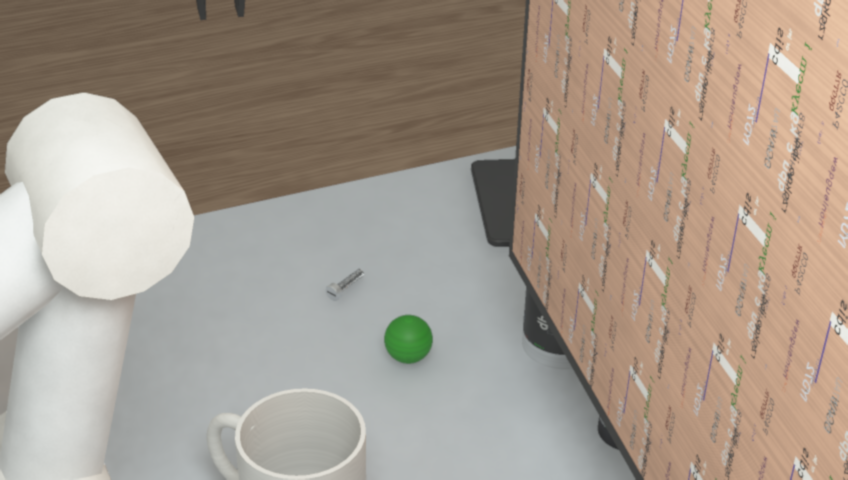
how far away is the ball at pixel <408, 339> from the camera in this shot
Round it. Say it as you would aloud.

Forty inches

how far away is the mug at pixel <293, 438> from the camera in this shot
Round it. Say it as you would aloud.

Thirty-six inches

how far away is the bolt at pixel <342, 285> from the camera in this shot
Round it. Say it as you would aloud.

Forty-four inches

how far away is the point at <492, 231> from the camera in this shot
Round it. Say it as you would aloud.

Forty-seven inches

